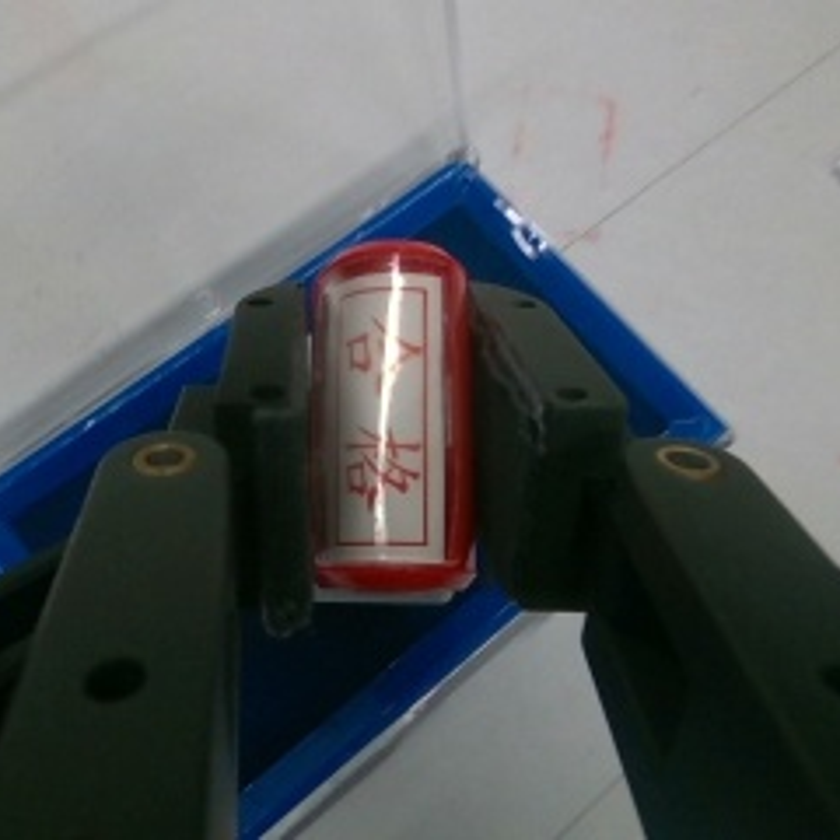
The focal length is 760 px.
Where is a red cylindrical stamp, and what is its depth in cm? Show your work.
Location: (390, 355)
Opposite edges: (392, 243), (392, 593)
Span in pixels = 593 - 243 = 350 px
Real span ≈ 4.8 cm
Depth = focal length × real span / span in pixels = 760 × 4.8 / 350 = 10.4 cm
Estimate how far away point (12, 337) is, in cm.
17.5
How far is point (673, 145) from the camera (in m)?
0.193
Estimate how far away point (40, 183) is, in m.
0.187
